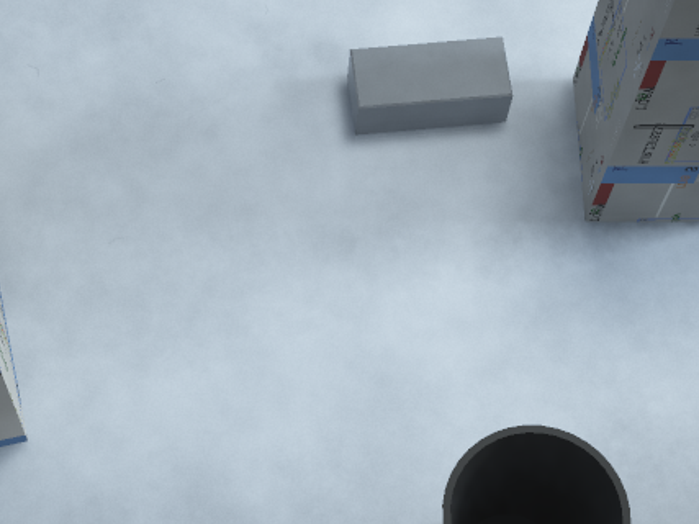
How far does the block at (x=429, y=85) lie from the point of view of this shot? Report lengths in cm.
78.9 cm
In this picture, how far from the camera is the spot at pixel (x=414, y=182)? Report lengths in cm.
79.9 cm
For this image, determine the depth of the spot at pixel (x=351, y=216). Report lengths in cm.
79.0 cm
Can you tell how far the spot at pixel (x=464, y=125) is from the camera? Report lengths in cm.
81.0 cm
Can you tell how far the spot at pixel (x=622, y=72) is from the camera? Report lengths in cm.
71.3 cm
Please tell me the depth of the spot at pixel (x=689, y=439) as seen from the camera. Report lengths in cm.
75.6 cm
What's the spatial distance between the spot at pixel (x=563, y=519) and the block at (x=429, y=85)? Report lengths in cm.
20.2 cm
